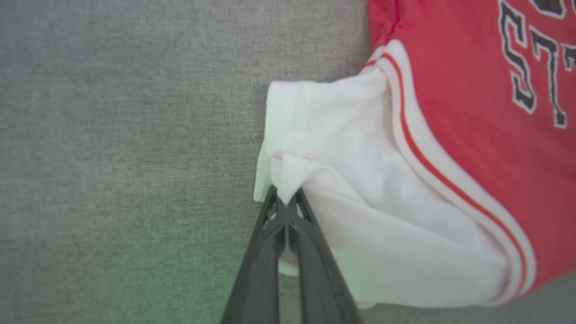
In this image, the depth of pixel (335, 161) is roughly 0.104 m.
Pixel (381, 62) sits 0.107 m from the camera.
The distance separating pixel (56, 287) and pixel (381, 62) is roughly 0.172 m.
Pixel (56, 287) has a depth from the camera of 0.082 m.
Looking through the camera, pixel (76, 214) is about 0.084 m away.
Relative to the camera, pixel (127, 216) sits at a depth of 0.087 m.
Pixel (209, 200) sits 0.093 m from the camera.
